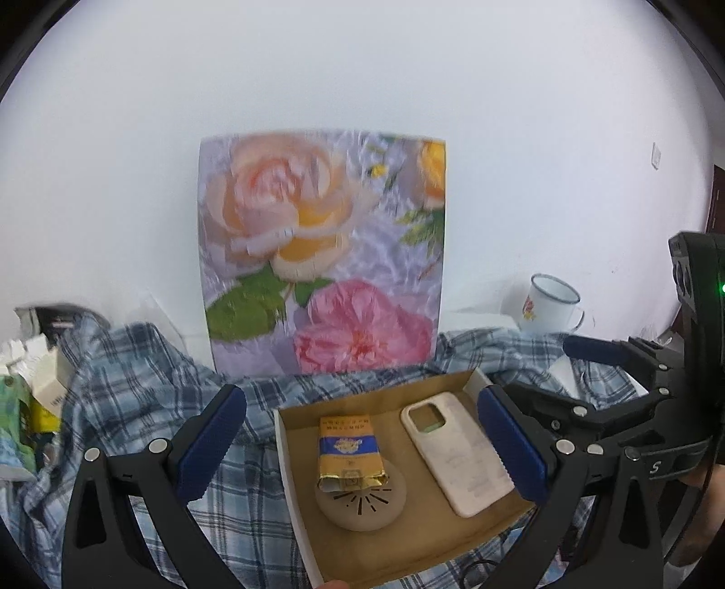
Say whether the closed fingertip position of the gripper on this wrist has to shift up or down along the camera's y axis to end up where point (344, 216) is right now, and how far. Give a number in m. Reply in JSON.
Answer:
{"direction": "up", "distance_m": 0.135}

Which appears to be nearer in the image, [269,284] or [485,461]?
[485,461]

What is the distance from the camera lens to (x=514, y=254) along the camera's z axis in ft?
1.59

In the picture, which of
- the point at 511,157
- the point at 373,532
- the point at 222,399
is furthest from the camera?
the point at 511,157

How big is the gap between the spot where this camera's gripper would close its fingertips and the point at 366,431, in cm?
14.8

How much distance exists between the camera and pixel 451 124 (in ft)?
1.09

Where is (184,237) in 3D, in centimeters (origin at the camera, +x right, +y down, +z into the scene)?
(-24.2, -9.3, 31.6)

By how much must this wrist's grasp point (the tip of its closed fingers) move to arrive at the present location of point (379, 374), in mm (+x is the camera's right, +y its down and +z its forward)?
(22, 54, 224)

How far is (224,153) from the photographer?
25.5 cm

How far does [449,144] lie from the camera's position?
348 mm

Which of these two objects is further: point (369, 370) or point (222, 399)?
point (369, 370)

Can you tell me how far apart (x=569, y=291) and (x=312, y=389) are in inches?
19.23

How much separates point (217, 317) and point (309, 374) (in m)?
0.14

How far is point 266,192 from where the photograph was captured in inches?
10.96

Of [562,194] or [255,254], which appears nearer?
[255,254]

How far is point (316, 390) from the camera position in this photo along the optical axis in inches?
12.40

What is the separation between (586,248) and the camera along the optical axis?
0.54 meters

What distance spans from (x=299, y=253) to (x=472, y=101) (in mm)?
348

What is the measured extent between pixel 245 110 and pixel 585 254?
78.7 cm

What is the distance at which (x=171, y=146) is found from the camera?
249 mm

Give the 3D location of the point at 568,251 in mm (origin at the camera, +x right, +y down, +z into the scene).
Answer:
(491, -130, 522)

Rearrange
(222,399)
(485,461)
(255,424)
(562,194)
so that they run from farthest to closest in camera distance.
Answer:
(562,194) > (255,424) > (485,461) > (222,399)

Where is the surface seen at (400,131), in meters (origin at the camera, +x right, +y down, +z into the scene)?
(0.051, -0.237, 0.323)

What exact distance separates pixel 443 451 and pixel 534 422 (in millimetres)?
208

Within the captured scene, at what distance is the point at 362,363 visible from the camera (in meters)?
0.36

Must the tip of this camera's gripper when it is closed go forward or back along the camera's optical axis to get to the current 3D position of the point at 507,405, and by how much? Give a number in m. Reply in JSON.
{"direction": "back", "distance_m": 0.044}

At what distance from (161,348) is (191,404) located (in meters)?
0.10
